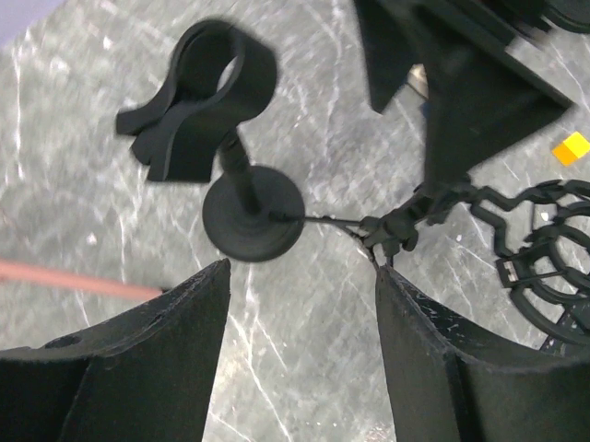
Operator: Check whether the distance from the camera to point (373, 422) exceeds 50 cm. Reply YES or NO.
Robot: NO
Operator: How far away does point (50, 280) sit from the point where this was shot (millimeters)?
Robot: Roughly 317 mm.
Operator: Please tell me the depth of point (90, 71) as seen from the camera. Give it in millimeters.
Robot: Point (90, 71) sits about 499 mm away.
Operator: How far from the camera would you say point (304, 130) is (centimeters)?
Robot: It's 47.2 cm away.
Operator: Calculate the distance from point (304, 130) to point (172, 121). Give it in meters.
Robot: roughly 0.273 m
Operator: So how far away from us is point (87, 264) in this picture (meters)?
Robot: I'd estimate 0.430 m.
